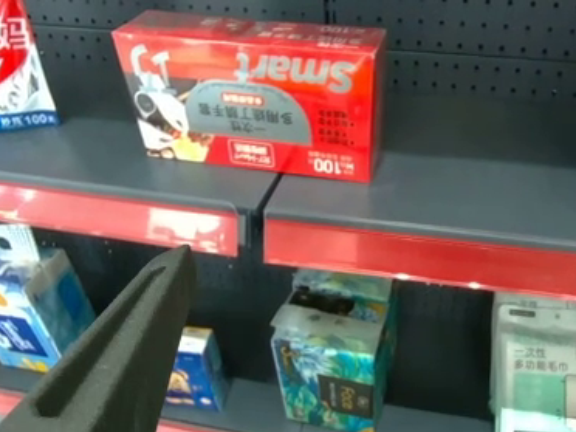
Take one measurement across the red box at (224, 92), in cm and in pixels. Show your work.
Actual span ≈ 22.9 cm
Edge pixels: (129, 85), (379, 106)
Span in pixels = sqrt((379 - 129)^2 + (106 - 85)^2) = 251 px
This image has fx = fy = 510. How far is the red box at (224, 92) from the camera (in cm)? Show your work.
Distance = focal length * actual span / span in pixels = 510 * 22.9 / 251 = 46.5 cm
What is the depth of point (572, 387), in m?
0.686
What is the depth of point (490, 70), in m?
0.600
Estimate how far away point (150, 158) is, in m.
0.508
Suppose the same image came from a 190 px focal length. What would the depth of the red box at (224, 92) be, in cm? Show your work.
Distance = focal length * actual span / span in pixels = 190 * 22.9 / 251 = 17.3 cm
